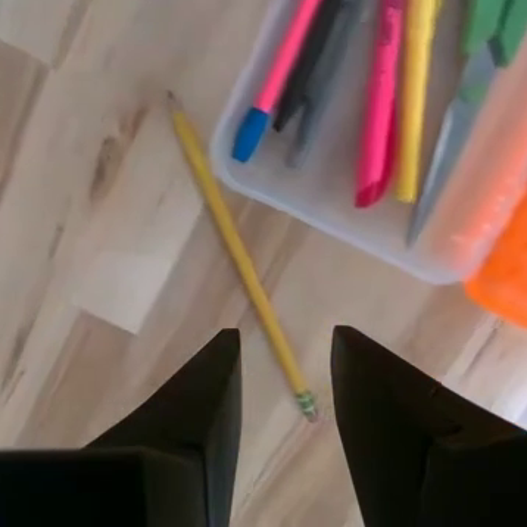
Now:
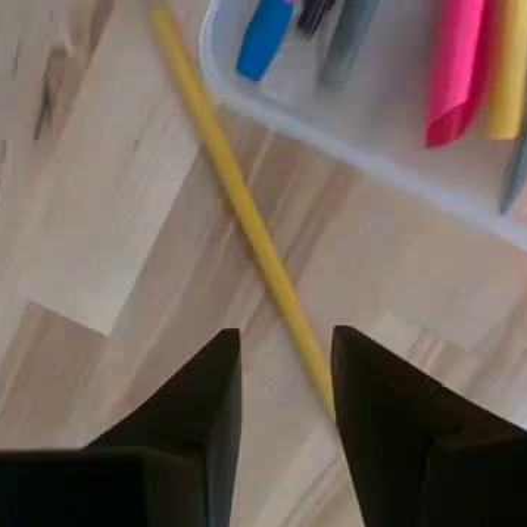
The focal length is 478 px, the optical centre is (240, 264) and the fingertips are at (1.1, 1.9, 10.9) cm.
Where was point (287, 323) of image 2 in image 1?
[264, 325]
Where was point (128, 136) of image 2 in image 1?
[156, 193]
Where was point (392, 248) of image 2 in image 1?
[333, 276]
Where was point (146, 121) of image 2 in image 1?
[168, 184]
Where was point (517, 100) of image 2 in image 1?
[412, 178]
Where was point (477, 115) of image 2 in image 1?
[388, 186]
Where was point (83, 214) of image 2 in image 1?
[121, 248]
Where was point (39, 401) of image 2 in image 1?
[84, 382]
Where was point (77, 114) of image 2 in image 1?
[120, 180]
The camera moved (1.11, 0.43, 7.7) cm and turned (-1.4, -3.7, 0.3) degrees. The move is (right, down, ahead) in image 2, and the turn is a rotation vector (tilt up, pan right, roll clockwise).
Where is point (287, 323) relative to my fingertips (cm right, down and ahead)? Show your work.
In image 1: (264, 325)
Lens distortion: small
With the camera's turn undone = (264, 325) rotated by (1.4, 3.7, -0.3) degrees = (295, 313)
Disparity in y = 313 - 323 = -10 px
Pixels from centre = 313 - 264 = 49 px
Depth = (focal length · move down - pixels from centre · move ahead) / disparity = (478 · 0.43 - 49 · 7.7) / (-10) = (205.54 - 377.3) / (-10) = -171.76 / (-10) = 17.2 cm
Right of the camera = (x - centre x) · depth / focal length = (287 - 240) · 17.2 / 478 = 1.7 cm
Down from the camera = (y - centre y) · depth / focal length = (323 - 264) · 17.2 / 478 = 2.1 cm
From the fingertips = (right, down, depth) - fingertips = (1.7, 2.1, 17.2) - (1.1, 1.9, 10.9) = (0.6, 0.2, 6.3) cm
Would closing now pinch that exact spot? no
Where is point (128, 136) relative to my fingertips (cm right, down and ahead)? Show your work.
In image 1: (156, 193)
Lens distortion: small
With the camera's turn undone = (156, 193) rotated by (1.4, 3.7, -0.3) degrees = (187, 182)
Disparity in x = 187 - 128 = 59 px
Pixels from centre = 187 - 240 = -53 px
Depth = (focal length · move right - pixels from centre · move ahead) / disparity = (478 · 1.11 - (-53) · 7.7) / 59 = (530.58 - (-408.1)) / 59 = 938.68 / 59 = 15.9 cm
Right of the camera = (x - centre x) · depth / focal length = (128 - 240) · 15.9 / 478 = -3.7 cm
Down from the camera = (y - centre y) · depth / focal length = (136 - 264) · 15.9 / 478 = -4.3 cm
From the fingertips = (right, down, depth) - fingertips = (-3.7, -4.3, 15.9) - (1.1, 1.9, 10.9) = (-4.8, -6.2, 5.0) cm
Would closing now pinch that exact spot? no
